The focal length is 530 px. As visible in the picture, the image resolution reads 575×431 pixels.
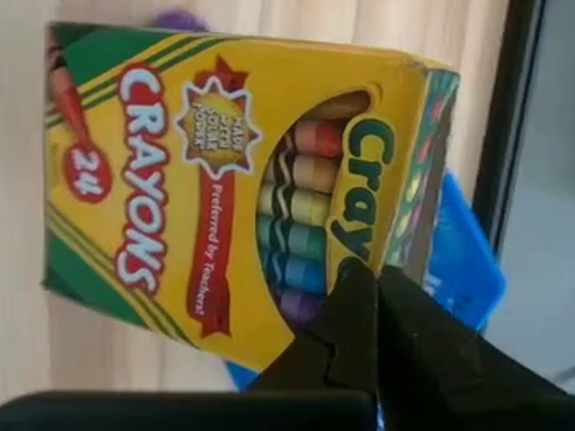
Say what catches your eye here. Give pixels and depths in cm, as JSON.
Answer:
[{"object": "held crayon box", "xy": [241, 189], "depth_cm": 11.1}]

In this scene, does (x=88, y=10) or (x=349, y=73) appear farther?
(x=88, y=10)

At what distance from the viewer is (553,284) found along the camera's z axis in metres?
2.221

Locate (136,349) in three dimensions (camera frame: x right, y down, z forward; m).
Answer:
(-0.069, 0.062, 0.252)

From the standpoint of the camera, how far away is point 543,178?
1.957 metres

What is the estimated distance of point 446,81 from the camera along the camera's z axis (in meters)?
0.103

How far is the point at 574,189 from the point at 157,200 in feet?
7.729

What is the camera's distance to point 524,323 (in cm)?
215.4

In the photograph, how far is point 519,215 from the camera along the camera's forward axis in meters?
1.925

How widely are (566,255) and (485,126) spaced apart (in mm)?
2178

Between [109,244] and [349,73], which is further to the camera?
[109,244]

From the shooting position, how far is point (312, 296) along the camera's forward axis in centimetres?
10.8

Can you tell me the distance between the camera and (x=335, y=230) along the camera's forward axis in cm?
10.3

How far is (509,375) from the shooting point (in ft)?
0.202

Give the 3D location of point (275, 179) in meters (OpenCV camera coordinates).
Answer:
(-0.002, -0.007, 0.107)

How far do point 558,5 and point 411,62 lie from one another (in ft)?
6.619

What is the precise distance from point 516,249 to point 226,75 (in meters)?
2.076

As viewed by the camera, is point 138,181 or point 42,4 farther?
point 42,4
